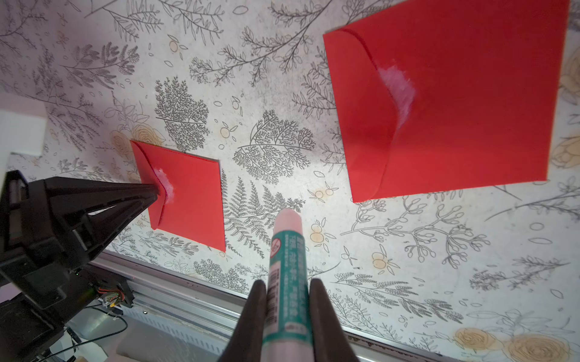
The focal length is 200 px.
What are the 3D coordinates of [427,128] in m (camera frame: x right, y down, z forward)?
(0.085, -0.028, 0.122)

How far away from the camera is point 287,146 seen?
0.159m

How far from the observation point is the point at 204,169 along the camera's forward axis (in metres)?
0.194

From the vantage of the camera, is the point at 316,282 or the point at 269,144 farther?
the point at 269,144

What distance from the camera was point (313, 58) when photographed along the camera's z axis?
0.129 m

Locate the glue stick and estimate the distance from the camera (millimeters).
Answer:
(287,269), 84 millimeters

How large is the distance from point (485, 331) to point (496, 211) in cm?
11.1

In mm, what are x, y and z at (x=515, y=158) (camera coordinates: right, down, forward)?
(131, -10, 116)

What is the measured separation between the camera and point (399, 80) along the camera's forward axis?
118 millimetres

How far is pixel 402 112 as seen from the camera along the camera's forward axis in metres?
0.123

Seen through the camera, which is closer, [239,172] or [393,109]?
[393,109]

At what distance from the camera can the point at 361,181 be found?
0.488 ft

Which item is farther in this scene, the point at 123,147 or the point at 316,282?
the point at 123,147

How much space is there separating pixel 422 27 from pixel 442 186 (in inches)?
3.50

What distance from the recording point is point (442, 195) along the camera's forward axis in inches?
5.35

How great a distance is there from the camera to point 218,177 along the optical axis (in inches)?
7.57

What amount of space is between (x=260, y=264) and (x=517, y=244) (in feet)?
0.678

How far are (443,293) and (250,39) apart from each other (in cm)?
23.4
